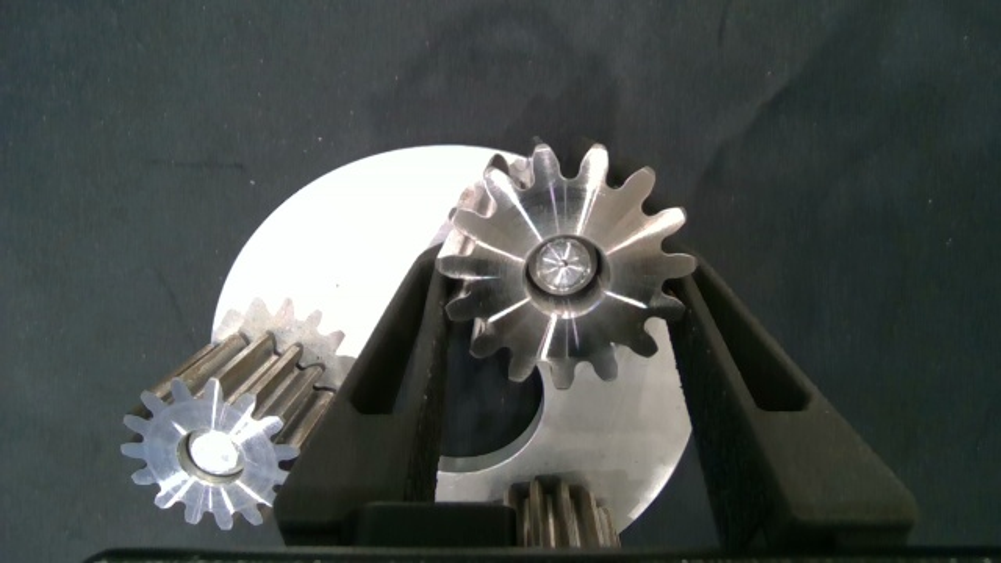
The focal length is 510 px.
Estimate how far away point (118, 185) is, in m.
0.134
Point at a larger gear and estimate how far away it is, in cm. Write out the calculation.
Location: (565, 268)
Edges: (543, 144), (586, 362)
Apparent size = sqrt((586 - 543)^2 + (362 - 144)^2) = 222 px
Actual size: about 4.4 cm
Distance = focal length * actual size / apparent size = 510 * 4.4 / 222 = 10.1 cm
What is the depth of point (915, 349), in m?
0.143
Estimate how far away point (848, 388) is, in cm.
14.7
